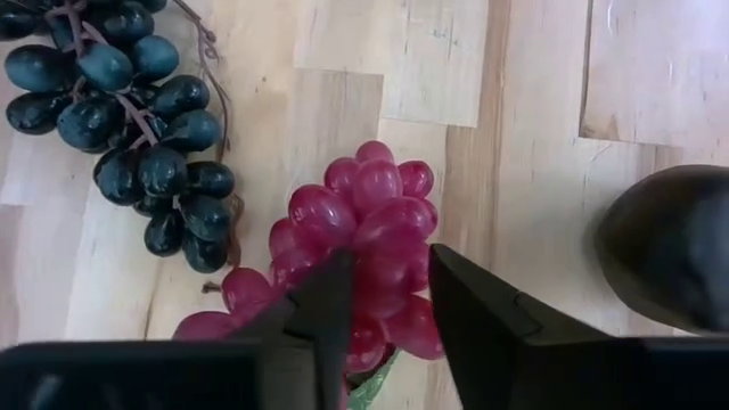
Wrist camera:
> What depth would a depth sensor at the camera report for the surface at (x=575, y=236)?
about 0.158 m
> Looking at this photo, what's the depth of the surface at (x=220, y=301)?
about 0.167 m
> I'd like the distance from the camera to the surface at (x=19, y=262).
about 0.176 m
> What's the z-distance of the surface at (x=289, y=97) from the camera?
about 0.172 m
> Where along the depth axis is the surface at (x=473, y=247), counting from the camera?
about 0.161 m
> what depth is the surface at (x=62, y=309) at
about 0.172 m
